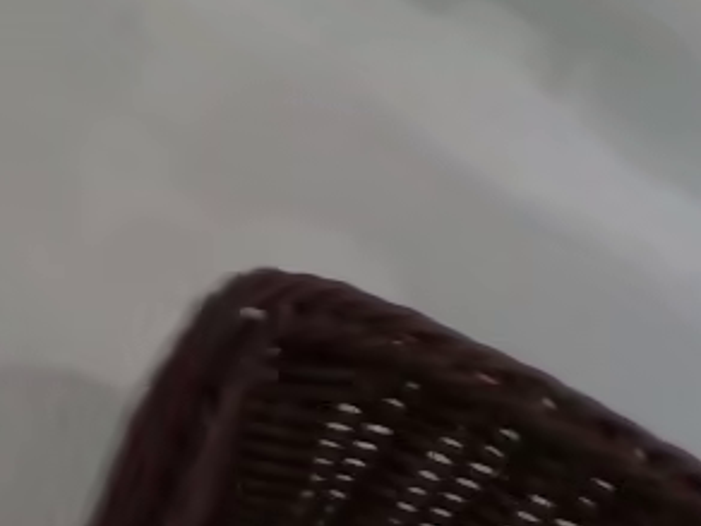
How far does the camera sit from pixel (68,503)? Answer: It's roughly 425 mm from the lens.
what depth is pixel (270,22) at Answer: It's 578 mm away.
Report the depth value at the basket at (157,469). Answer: Roughly 302 mm from the viewpoint.
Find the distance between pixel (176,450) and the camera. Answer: That's 306 mm.
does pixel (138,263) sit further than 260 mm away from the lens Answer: Yes
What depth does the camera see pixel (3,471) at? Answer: Its depth is about 422 mm.
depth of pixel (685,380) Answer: 555 mm, roughly.
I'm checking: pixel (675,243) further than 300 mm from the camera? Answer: Yes
